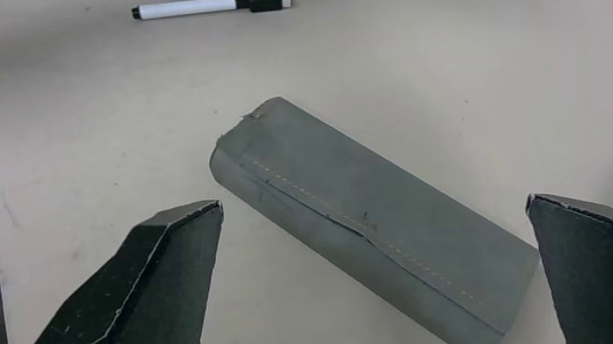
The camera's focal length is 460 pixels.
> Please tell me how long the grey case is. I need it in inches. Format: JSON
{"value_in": 6.3}
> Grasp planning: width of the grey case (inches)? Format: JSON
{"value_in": 2.2}
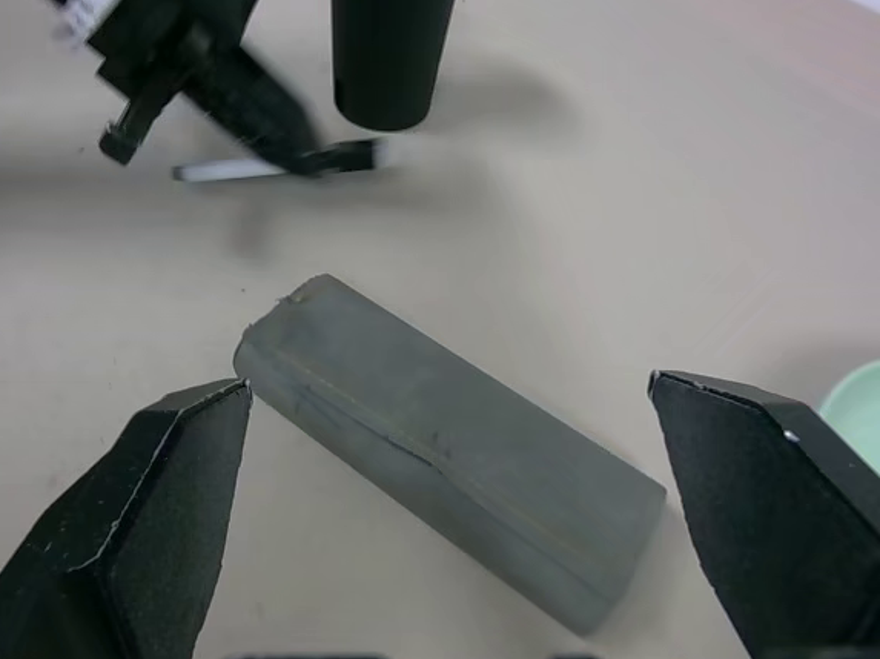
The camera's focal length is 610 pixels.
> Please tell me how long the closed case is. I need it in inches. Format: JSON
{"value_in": 6.2}
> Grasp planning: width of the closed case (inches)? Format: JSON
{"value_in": 2.2}
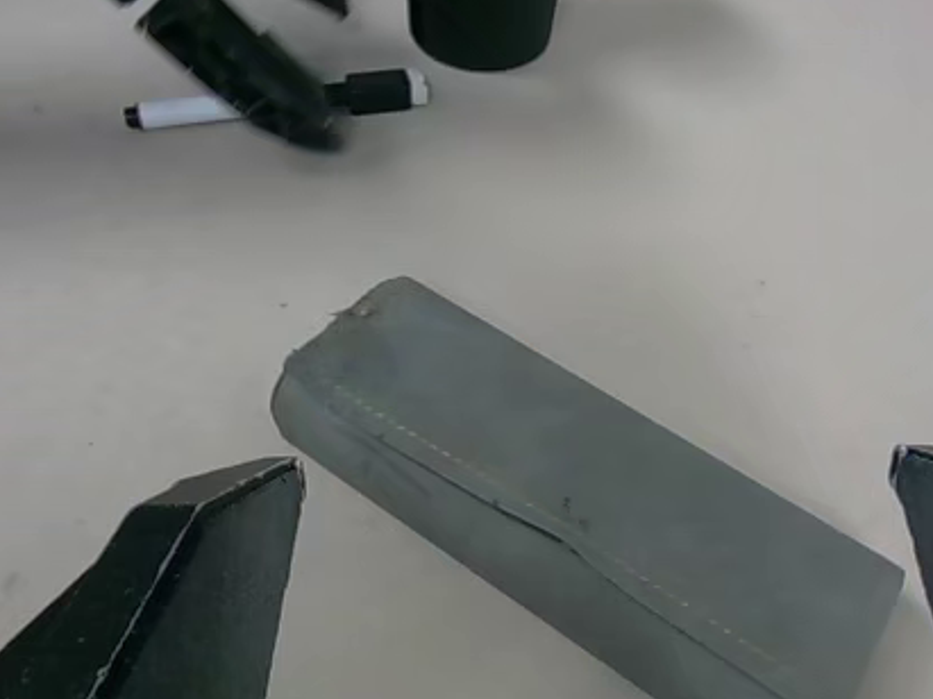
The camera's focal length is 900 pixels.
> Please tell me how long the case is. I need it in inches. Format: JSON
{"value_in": 6.2}
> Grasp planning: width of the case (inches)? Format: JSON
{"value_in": 2.2}
